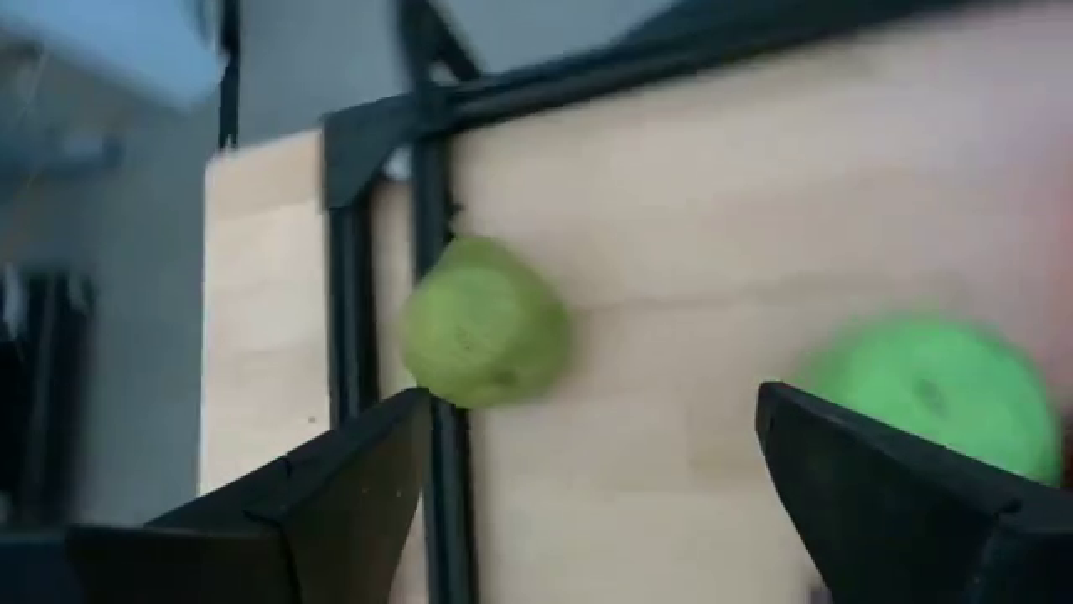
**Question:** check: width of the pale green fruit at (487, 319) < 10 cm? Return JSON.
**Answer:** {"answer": true}

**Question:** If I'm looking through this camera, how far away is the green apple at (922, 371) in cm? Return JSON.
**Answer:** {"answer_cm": 18.3}

